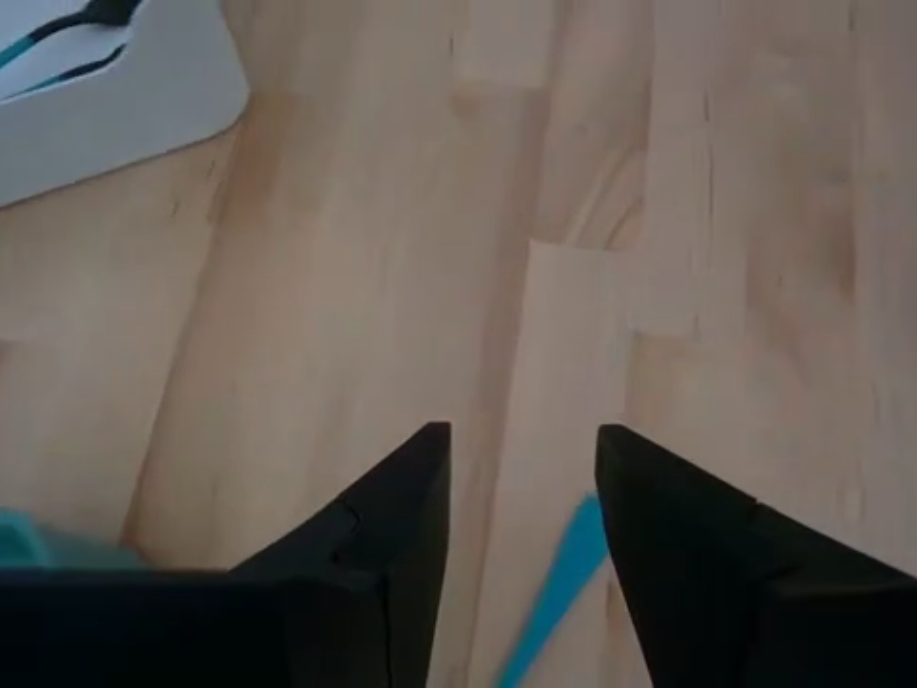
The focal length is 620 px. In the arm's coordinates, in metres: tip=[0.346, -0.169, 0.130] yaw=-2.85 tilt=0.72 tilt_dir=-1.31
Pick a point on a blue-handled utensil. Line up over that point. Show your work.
Blue-handled utensil: at (558, 587)
Spot straight below the gripper: (493, 528)
Gap right in the picture ≈ 0.025 m
Gap up in the picture ≈ -0.021 m
Picture right, in the arm's axes = (cos(yaw), sin(yaw)) = (cos(-2.85), sin(-2.85)) = (-0.958, -0.287)
Picture up, in the arm's axes = (-sin(yaw), cos(yaw)) = (0.287, -0.958)
Move = gap right × picture right + gap up × picture up = 0.025 × (-0.958, -0.287) + (-0.021) × (0.287, -0.958) = (-0.030, 0.013) m
Goal = tip + move = (0.346, -0.169) + (-0.030, 0.013) = (0.316, -0.156) m
Distance to move = √((-0.030)² + 0.013²) = 0.033 m
Lined up before moving (within 0.02 m)? 0.033 ≥ 0.02, so no
